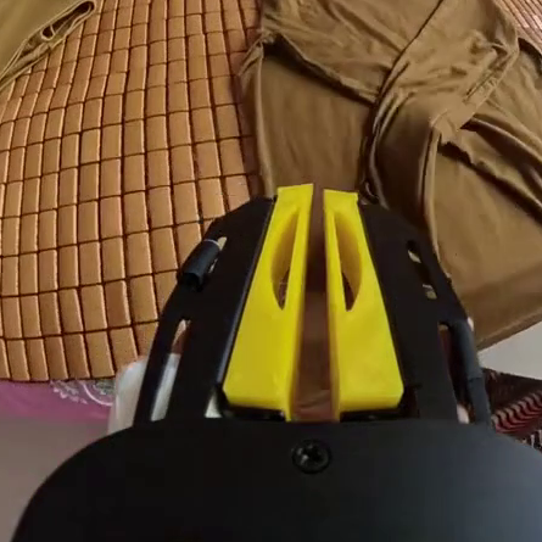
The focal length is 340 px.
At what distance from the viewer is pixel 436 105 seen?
32.4cm

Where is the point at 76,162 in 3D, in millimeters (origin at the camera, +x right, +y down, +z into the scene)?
(-208, -100, 320)

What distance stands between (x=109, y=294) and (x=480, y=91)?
1.548 ft

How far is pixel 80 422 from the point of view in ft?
1.032

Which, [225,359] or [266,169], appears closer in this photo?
[225,359]

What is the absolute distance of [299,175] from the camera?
0.317 metres

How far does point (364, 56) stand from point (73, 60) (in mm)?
377

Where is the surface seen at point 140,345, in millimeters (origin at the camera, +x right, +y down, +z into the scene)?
(-113, 67, 292)

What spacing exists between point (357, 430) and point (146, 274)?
279 mm

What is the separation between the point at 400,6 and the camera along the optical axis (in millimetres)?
364

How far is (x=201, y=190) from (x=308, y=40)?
0.228 meters

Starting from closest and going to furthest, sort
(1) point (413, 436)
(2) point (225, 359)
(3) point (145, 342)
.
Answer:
(1) point (413, 436) → (2) point (225, 359) → (3) point (145, 342)

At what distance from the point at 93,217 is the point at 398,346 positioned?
0.318m

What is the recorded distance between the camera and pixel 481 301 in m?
0.302

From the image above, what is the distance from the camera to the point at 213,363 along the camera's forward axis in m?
0.073

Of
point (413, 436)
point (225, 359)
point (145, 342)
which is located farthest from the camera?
point (145, 342)

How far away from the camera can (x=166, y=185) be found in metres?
0.318

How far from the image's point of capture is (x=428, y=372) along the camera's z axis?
67 millimetres

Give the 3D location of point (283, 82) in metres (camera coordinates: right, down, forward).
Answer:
(0.009, -0.201, 0.333)

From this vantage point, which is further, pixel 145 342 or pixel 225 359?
pixel 145 342

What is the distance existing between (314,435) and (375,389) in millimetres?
17

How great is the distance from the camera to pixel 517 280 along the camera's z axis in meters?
0.301

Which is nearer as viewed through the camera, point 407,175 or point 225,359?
point 225,359
